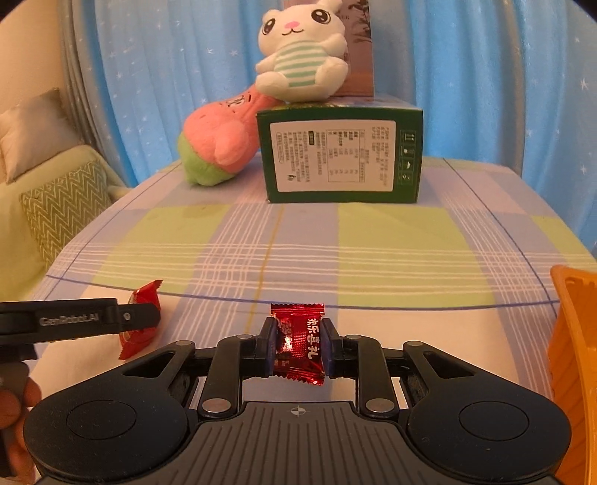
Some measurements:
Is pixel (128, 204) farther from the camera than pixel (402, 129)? yep
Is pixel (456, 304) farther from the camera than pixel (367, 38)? nope
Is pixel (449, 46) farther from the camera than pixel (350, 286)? yep
